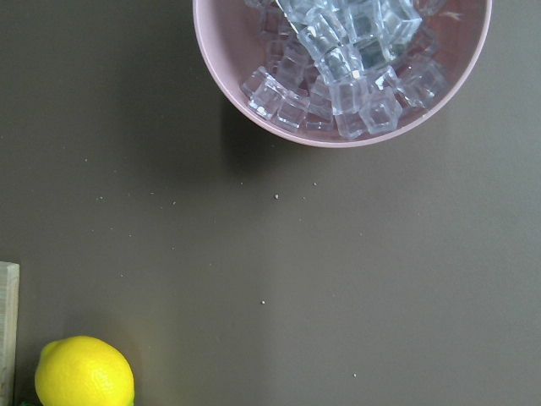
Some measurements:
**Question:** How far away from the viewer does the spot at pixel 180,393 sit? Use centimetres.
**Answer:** Around 37.7 cm.

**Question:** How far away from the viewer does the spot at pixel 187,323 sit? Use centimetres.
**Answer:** Around 37.5 cm.

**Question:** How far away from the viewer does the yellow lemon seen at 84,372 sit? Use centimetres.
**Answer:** Around 32.6 cm.

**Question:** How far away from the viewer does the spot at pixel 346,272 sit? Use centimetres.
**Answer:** Around 35.9 cm.

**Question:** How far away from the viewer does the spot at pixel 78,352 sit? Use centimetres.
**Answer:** Around 33.4 cm.

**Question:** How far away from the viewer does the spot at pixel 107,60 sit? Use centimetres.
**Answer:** Around 37.9 cm.

